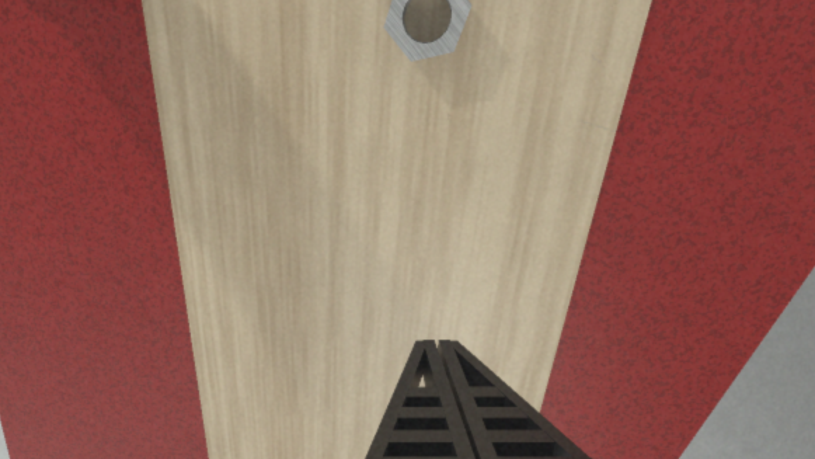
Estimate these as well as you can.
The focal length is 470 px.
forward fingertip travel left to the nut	13.4cm
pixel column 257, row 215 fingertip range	18.4cm
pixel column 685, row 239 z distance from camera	23.4cm
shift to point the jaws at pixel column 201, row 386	left: 12.4cm, then down: 16.2cm
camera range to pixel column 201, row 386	33.8cm
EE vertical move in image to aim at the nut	up
